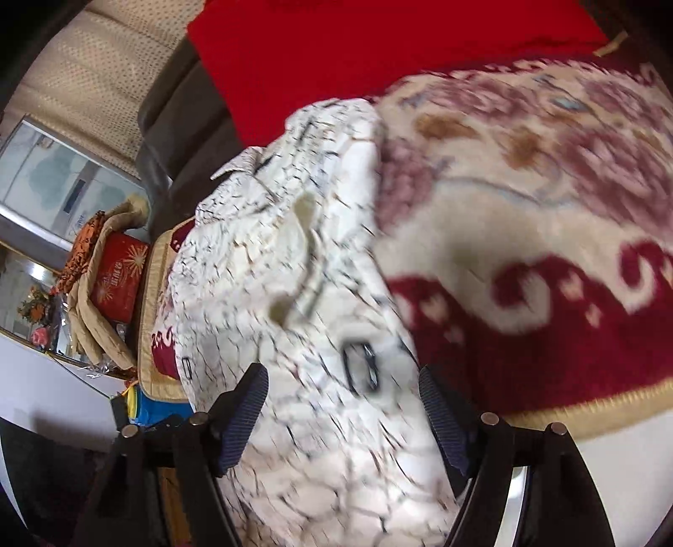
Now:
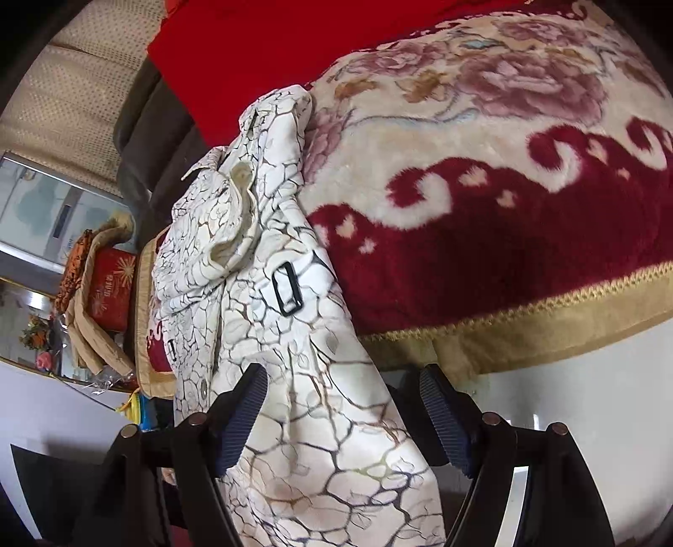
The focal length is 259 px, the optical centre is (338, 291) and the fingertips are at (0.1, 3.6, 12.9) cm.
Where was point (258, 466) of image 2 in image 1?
[313, 533]
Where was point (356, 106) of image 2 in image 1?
[455, 157]
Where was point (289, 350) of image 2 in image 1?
[351, 423]
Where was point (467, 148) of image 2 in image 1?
[567, 247]
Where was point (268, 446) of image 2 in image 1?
[321, 511]
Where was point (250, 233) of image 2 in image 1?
[313, 285]
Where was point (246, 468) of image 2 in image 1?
[296, 531]
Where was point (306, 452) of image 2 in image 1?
[358, 518]
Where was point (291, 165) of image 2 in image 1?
[368, 209]
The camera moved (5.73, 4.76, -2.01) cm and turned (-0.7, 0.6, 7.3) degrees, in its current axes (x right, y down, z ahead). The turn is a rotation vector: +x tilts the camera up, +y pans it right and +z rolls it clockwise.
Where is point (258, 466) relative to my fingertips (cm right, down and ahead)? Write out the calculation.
In image 1: (313, 533)
Lens distortion: too large to triangulate
Estimated depth ~ 15.8 cm
Right of the camera ~ -6.1 cm
Down from the camera ~ 13.4 cm
Offset = (right, down, depth) - fingertips = (-6.1, 13.4, 15.8) - (0.1, 3.6, 12.9) = (-6.2, 9.8, 2.9) cm
Between the fingers? no
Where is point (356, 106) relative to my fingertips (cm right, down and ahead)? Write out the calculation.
In image 1: (455, 157)
Lens distortion: too large to triangulate
Estimated depth ~ 19.3 cm
Right of the camera ~ 1.7 cm
Down from the camera ~ -17.0 cm
Offset = (right, down, depth) - fingertips = (1.7, -17.0, 19.3) - (0.1, 3.6, 12.9) = (1.6, -20.6, 6.4) cm
Between the fingers? no
